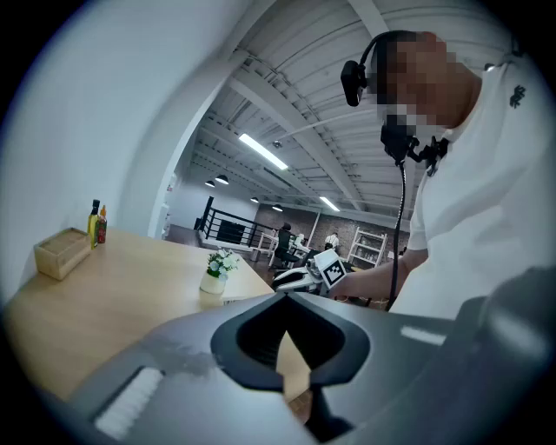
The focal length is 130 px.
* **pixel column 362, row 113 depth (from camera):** 3.6 ft
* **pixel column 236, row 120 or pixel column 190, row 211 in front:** Pixel column 236, row 120
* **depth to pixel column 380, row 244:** 11.7 ft
